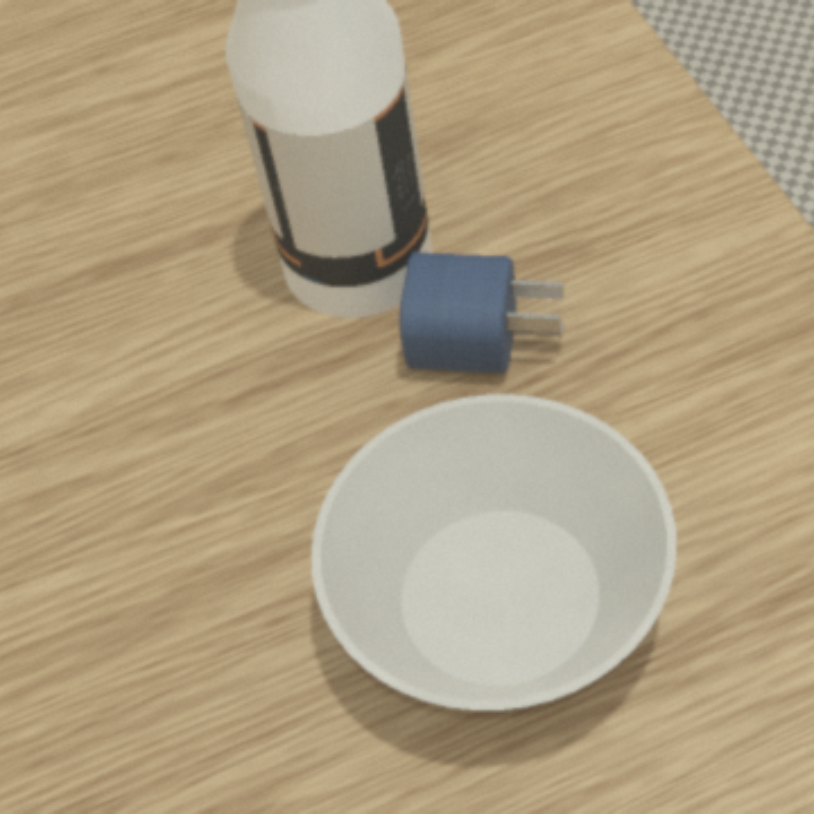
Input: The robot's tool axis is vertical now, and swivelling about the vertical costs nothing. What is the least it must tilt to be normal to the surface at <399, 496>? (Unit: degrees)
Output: 57
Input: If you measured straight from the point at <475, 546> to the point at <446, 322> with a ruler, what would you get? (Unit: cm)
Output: 7
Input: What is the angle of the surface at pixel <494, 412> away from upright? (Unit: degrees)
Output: 32
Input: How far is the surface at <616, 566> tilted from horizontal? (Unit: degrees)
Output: 56
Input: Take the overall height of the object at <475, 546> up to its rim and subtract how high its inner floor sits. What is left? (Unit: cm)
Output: 3
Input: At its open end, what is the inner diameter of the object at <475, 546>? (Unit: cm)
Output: 9
